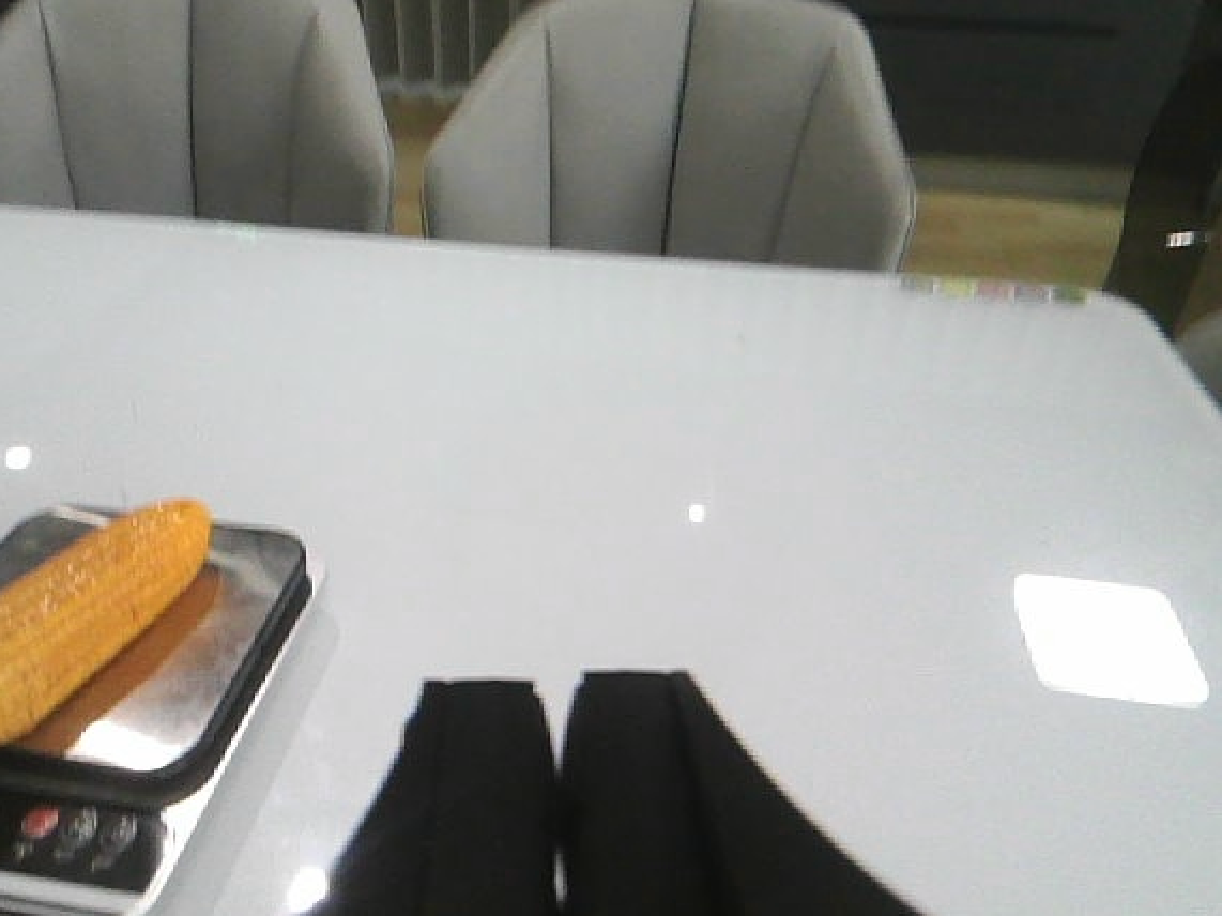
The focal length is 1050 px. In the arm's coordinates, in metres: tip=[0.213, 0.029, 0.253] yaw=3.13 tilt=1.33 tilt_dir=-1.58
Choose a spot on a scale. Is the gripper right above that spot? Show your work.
Scale: pixel (56, 833)
Where the gripper would land: (559, 756)
Offset right in the image ≈ -0.173 m
Offset up in the image ≈ 0.155 m (measured in the arm's xy plane; from this camera angle, the point appears below the landing spot)
Image right, in the arm's axes = (cos(yaw), sin(yaw)) = (cos(3.13), sin(3.13)) = (-1.000, 0.012)
Image up, in the arm's axes = (-sin(yaw), cos(yaw)) = (-0.012, -1.000)
Move = offset right × image right + offset up × image up = -0.173 × (-1.000, 0.012) + 0.155 × (-0.012, -1.000) = (0.171, -0.157) m
Target = tip + move = (0.213, 0.029) + (0.171, -0.157) = (0.384, -0.128) m
Distance to move = √(0.171² + (-0.157)²) = 0.232 m
Lined up (within 0.02 m)? 0.232 ≥ 0.02, so no
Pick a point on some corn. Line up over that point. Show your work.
Corn: pixel (22, 651)
Where the gripper would land: (559, 756)
Offset right in the image ≈ -0.186 m
Offset up in the image ≈ 0.194 m
Image right, in the arm's axes = (cos(yaw), sin(yaw)) = (cos(3.13), sin(3.13)) = (-1.000, 0.012)
Image up, in the arm's axes = (-sin(yaw), cos(yaw)) = (-0.012, -1.000)
Move = offset right × image right + offset up × image up = -0.186 × (-1.000, 0.012) + 0.194 × (-0.012, -1.000) = (0.184, -0.196) m
Target = tip + move = (0.213, 0.029) + (0.184, -0.196) = (0.397, -0.167) m
Distance to move = √(0.184² + (-0.196)²) = 0.269 m
Already lined up (within 0.02 m)? 0.269 ≥ 0.02, so no
